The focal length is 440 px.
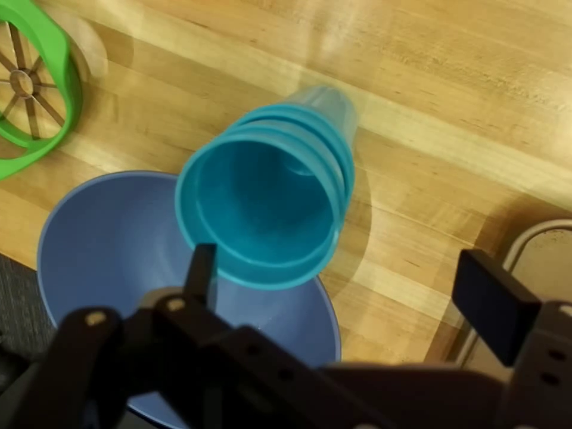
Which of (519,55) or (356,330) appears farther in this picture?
(356,330)

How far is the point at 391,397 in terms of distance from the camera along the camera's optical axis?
0.09 metres

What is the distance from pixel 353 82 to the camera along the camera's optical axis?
32.5 centimetres

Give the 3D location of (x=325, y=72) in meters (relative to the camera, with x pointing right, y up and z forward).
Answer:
(0.028, 0.105, 0.326)

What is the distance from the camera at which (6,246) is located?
50.4cm

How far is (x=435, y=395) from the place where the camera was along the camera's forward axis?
3.48 inches

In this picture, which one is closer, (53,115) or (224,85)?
(224,85)

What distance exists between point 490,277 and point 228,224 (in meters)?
0.13

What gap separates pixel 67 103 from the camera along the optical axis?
36.1 cm

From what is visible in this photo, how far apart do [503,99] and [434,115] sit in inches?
1.72

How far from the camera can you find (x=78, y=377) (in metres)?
0.08

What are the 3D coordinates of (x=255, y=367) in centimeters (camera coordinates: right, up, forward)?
(-0.6, -2.9, 8.4)

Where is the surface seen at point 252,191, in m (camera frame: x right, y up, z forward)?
(-0.020, 0.014, 0.261)

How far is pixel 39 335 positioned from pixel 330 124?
250.9 cm

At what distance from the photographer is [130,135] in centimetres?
39.2

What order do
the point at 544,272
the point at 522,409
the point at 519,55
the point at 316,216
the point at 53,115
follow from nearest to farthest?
the point at 522,409 → the point at 316,216 → the point at 519,55 → the point at 544,272 → the point at 53,115

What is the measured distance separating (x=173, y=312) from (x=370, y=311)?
13.00 inches

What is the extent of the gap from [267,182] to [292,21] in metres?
0.13

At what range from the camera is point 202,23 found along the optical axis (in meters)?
0.33

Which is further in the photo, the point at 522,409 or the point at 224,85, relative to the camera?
the point at 224,85

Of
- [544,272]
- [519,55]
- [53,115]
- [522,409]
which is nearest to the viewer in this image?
[522,409]

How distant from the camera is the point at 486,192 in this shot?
0.34 meters

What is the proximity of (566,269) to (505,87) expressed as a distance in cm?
14.7
